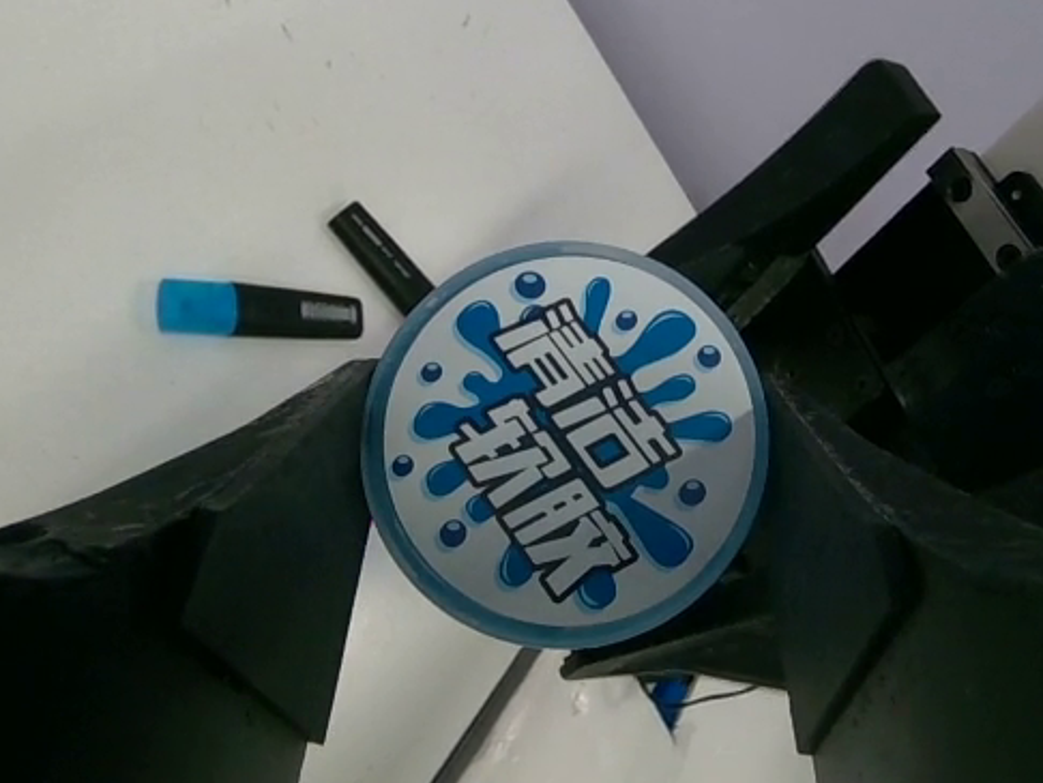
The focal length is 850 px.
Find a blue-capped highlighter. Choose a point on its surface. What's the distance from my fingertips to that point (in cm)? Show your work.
Where the fingertips would meet: at (566, 389), depth ≈ 14.9 cm
Blue-capped highlighter: at (194, 307), depth ≈ 39.5 cm
Forward = object depth - fingertip depth = 39.5 - 14.9 = 24.6 cm
Right of the fingertips ≈ -18.5 cm
Down from the fingertips ≈ -1.1 cm
Straight-line distance = √(forward² + right² + down²) = √(24.6² + (-18.5)² + (-1.1)²) = 30.8 cm
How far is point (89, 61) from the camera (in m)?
0.406
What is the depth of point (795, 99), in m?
0.695
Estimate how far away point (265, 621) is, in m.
0.095
